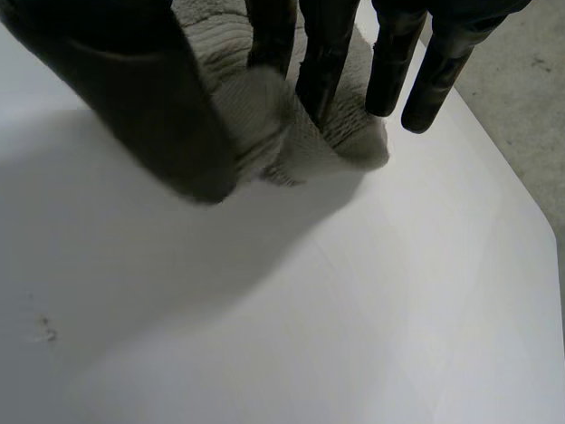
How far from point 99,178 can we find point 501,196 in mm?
479

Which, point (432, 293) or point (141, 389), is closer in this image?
point (141, 389)

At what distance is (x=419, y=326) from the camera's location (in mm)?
208

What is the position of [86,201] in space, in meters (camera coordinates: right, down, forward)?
(-0.065, -0.003, 0.117)

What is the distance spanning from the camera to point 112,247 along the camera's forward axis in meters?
0.117

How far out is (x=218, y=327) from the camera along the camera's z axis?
129 millimetres

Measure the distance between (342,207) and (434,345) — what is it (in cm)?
9.8

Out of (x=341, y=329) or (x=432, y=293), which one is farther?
(x=432, y=293)

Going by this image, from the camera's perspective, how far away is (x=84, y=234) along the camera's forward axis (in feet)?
0.372

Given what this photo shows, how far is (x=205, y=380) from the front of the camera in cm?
11.9

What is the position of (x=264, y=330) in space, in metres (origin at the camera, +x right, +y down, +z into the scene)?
(-0.007, 0.047, 0.141)

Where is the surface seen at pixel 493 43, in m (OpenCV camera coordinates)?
(0.320, -0.257, 0.539)

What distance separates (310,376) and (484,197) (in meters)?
0.350

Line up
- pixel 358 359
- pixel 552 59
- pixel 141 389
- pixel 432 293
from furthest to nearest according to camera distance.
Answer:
pixel 552 59 > pixel 432 293 > pixel 358 359 > pixel 141 389

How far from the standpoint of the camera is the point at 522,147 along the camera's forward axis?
0.563 metres

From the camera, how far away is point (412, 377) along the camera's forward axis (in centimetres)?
18.8

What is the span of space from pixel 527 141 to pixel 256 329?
595 millimetres

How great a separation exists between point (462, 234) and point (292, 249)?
20.7 centimetres

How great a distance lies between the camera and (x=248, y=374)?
130mm

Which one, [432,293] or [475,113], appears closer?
[432,293]

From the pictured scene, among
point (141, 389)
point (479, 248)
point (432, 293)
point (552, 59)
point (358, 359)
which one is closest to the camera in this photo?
point (141, 389)

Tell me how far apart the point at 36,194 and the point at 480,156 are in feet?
1.663

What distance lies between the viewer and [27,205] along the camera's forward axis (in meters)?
0.107
